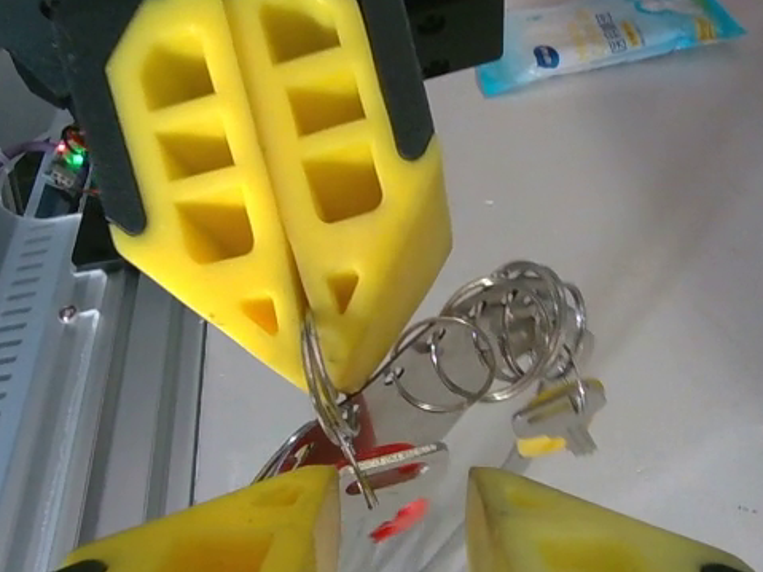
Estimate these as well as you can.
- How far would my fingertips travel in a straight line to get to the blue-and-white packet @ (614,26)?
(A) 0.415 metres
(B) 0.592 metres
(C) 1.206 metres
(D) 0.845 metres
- A
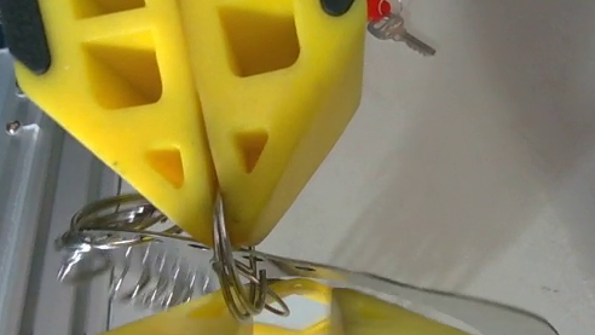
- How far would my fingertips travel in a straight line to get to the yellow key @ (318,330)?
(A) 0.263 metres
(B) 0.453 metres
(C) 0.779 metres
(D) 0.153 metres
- D
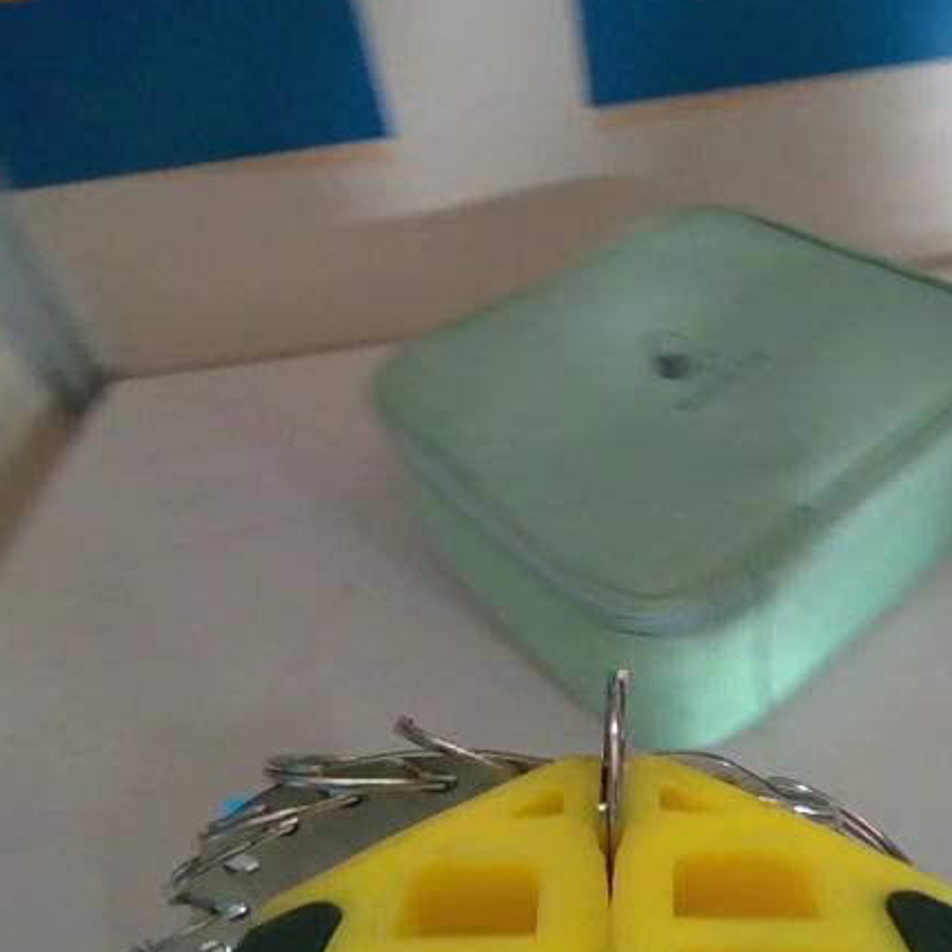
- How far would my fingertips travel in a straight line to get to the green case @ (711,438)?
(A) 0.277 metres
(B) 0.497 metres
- A
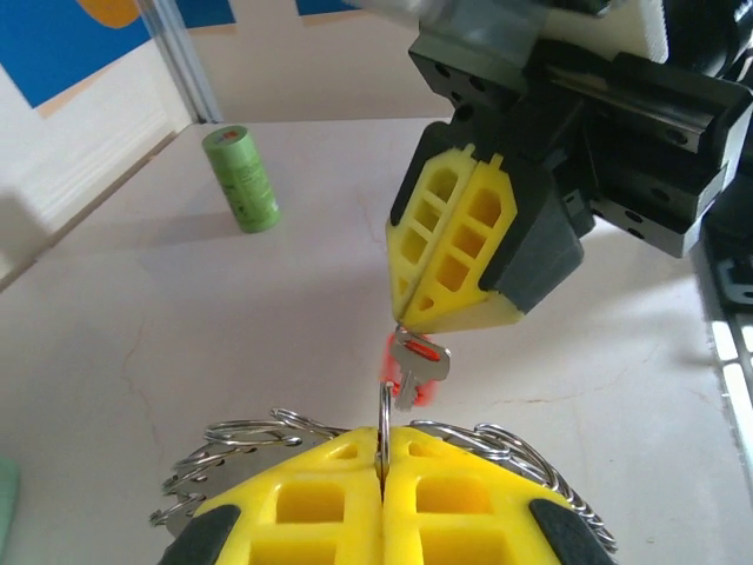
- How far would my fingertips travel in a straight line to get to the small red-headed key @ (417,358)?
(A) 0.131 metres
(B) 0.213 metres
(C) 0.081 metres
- C
